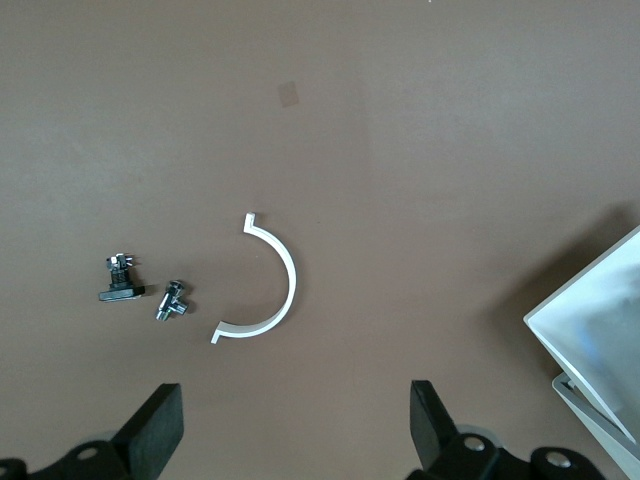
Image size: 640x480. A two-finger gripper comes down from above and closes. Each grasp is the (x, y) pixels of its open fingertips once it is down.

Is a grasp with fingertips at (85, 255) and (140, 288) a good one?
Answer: No

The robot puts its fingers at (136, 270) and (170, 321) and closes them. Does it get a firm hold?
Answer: No

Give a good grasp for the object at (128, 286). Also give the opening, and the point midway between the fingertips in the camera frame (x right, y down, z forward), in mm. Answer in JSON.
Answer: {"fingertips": [[103, 274], [139, 304]], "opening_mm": 66, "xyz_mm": [-288, 64, 551]}

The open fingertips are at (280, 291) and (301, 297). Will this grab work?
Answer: Yes

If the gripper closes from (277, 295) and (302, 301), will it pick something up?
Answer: Yes

